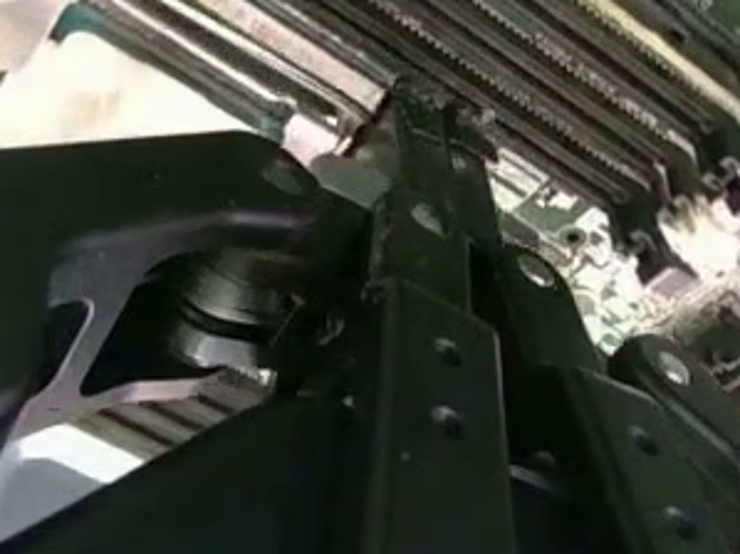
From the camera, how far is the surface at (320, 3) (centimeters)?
15.6

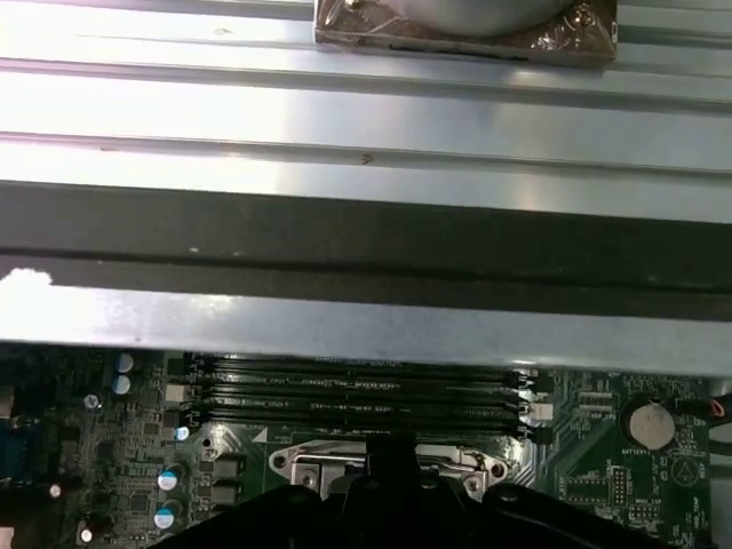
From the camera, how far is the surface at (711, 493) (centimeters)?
20.8

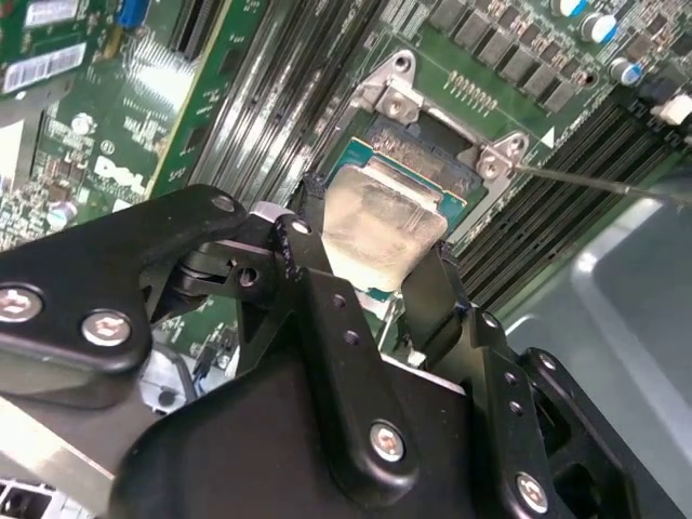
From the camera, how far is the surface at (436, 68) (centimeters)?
15.3

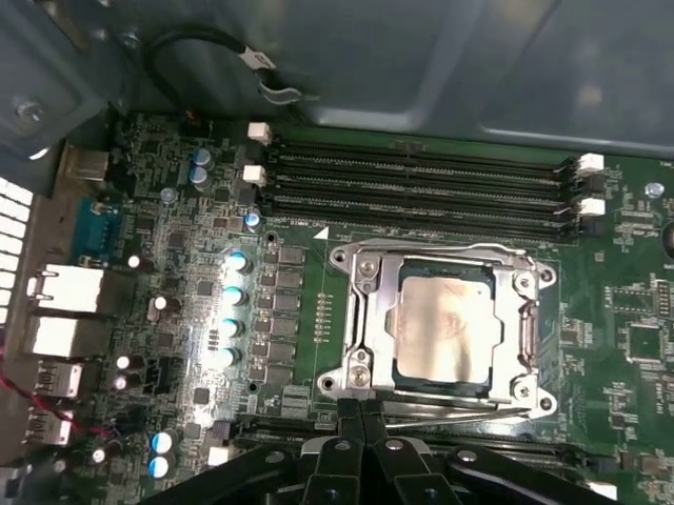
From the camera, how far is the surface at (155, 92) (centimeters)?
18.1

